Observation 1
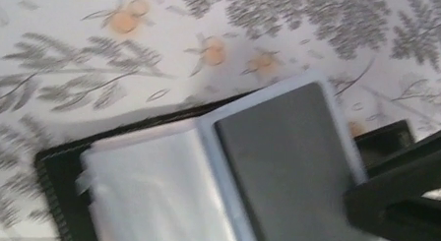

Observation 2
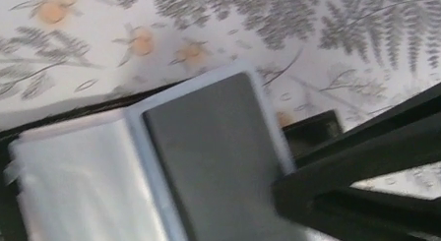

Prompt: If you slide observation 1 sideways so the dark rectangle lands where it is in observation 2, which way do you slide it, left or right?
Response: Left.

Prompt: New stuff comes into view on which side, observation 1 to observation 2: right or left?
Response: Right.

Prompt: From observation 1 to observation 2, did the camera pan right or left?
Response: Right.

